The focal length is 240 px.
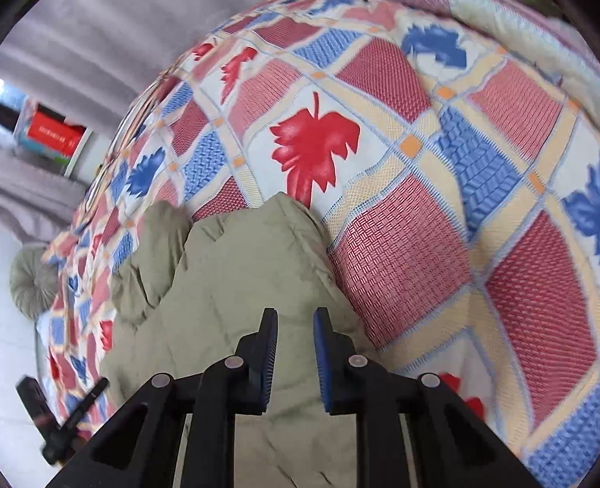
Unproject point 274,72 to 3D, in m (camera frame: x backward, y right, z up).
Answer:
(-0.302, -0.037, 0.263)

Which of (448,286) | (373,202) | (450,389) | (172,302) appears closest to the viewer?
(450,389)

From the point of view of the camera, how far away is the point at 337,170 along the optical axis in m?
0.22

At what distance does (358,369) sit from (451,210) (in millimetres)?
133

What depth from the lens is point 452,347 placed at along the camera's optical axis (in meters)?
0.12

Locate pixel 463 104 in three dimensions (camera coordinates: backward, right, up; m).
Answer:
(-0.169, 0.162, 0.140)

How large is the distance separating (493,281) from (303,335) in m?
0.14

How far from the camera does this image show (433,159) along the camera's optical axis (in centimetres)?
16.4

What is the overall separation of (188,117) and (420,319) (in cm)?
51.4

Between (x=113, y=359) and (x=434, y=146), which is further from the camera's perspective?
(x=113, y=359)

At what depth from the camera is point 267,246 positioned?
0.652ft

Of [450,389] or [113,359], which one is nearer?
[450,389]

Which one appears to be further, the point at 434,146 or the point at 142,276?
the point at 142,276

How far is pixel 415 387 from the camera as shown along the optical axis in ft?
0.21

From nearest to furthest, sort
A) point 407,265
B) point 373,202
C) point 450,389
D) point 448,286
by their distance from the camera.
point 450,389, point 448,286, point 407,265, point 373,202

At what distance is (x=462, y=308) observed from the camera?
12.6 centimetres

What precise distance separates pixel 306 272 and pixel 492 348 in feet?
0.50

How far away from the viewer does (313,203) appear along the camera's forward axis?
23.0cm

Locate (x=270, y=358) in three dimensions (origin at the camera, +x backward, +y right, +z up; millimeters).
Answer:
(-81, -11, -42)

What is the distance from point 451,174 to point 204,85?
51.3 centimetres

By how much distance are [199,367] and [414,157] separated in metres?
0.27

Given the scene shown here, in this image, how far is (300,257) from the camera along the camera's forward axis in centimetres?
19.0

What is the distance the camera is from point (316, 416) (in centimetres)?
14.5
